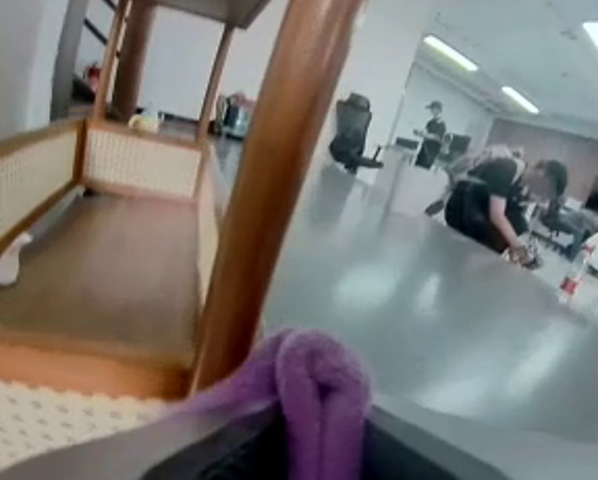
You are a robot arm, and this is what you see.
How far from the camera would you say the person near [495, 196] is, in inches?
Close to 66.2 inches.

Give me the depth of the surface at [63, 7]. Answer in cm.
Maybe 51.4 centimetres.

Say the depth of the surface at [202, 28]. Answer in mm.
I'd say 2544 millimetres.

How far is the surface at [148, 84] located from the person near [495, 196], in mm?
Estimated: 2991 millimetres.

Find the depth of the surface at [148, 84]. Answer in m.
Somewhere near 2.605 metres.

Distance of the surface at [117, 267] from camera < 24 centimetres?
no

